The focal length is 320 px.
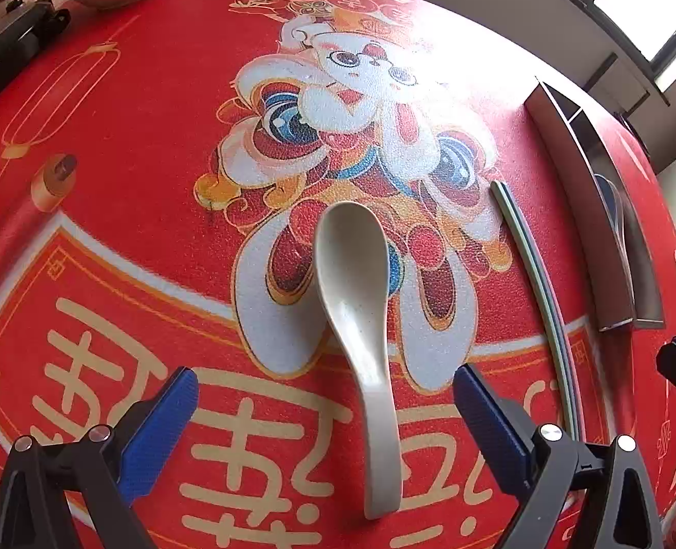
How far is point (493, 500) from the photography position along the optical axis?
0.420 ft

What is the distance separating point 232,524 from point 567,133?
15.06 inches

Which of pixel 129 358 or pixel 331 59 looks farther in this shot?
pixel 331 59

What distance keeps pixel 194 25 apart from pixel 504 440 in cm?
37.3

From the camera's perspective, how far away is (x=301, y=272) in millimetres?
150

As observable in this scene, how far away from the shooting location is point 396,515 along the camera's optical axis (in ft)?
0.385

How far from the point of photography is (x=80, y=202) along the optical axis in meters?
0.133

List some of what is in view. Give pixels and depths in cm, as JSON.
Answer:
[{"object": "red cloth", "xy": [131, 202], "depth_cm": 14.1}, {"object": "white spoon", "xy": [357, 295], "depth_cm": 14.0}]

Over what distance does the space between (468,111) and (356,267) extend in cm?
20.4

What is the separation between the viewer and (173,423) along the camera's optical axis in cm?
8.6

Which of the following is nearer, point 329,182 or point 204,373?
point 204,373

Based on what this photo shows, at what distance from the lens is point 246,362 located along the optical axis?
13.0 centimetres

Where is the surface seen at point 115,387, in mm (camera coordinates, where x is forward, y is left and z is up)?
(110, 99, -51)

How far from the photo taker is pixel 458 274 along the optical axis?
17.1 centimetres

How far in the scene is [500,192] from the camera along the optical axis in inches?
7.79

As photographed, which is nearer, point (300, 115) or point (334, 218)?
point (334, 218)

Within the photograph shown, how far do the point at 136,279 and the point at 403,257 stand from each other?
5.39 inches

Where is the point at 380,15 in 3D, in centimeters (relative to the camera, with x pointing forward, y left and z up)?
(29.0, -5.7, 31.9)
